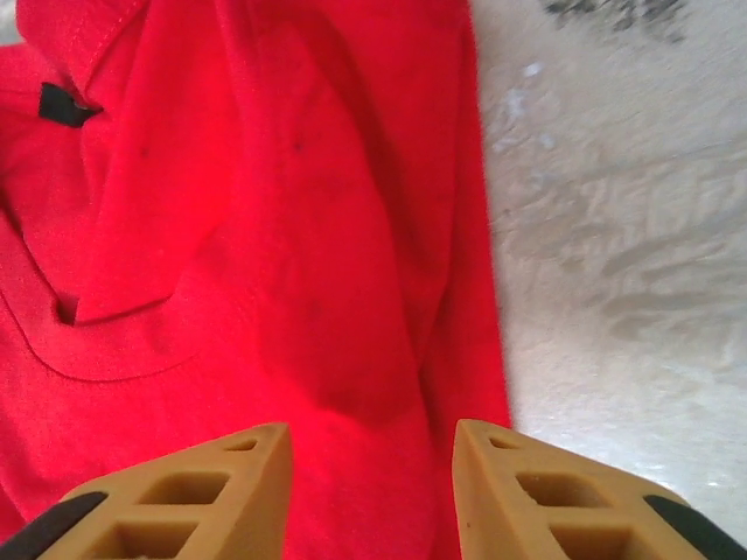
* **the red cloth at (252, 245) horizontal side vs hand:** left
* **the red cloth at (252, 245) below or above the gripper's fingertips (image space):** above
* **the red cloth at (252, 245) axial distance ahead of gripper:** 0.06 m
